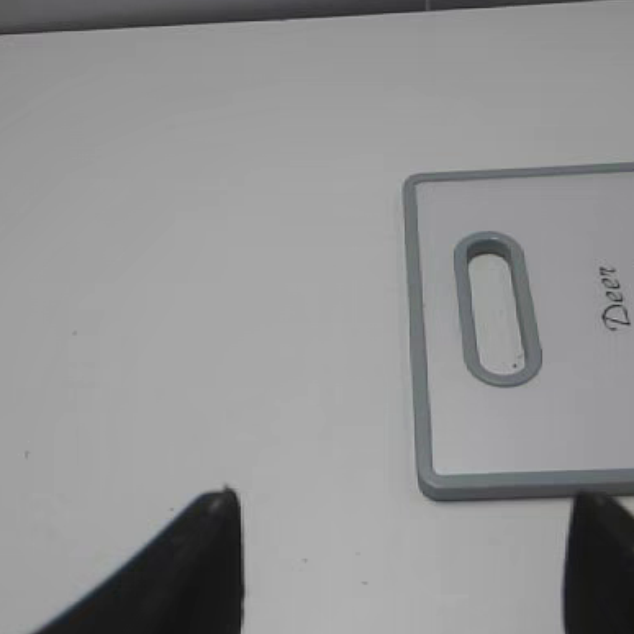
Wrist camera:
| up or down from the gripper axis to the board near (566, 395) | Down |
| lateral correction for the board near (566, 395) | Right |
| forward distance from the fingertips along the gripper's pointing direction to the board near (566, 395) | 26.3cm |
